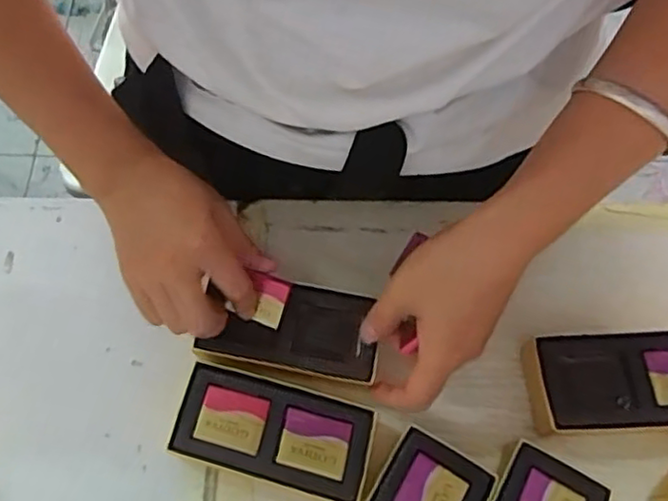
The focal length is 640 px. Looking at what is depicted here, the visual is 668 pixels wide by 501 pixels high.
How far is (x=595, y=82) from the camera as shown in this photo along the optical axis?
318 mm

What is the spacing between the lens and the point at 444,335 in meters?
0.342

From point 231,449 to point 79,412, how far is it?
11.0cm

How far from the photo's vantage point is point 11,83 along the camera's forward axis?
335 mm

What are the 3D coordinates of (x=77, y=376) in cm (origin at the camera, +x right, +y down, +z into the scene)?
(-17.0, 8.3, 41.8)

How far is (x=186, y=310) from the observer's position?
1.213 feet

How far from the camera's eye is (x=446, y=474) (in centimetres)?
37.3

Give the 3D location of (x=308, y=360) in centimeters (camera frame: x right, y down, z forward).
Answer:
(-1.7, 6.7, 40.0)

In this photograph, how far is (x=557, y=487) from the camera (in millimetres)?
374

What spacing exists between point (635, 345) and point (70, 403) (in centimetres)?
35.5

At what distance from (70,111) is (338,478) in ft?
0.843

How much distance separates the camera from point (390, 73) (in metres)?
0.291

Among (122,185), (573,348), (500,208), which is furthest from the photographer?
(573,348)

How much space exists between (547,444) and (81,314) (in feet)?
1.036

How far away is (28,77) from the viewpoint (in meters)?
0.336

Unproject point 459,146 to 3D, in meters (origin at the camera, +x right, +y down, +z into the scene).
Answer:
(0.070, -0.060, 0.363)

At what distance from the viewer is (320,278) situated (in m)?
0.456

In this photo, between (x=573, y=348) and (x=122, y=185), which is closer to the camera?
(x=122, y=185)

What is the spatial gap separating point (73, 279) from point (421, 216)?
0.255 metres

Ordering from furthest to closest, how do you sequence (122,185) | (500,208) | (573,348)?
(573,348) → (122,185) → (500,208)

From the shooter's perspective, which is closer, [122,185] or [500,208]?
[500,208]

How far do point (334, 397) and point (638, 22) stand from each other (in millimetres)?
258
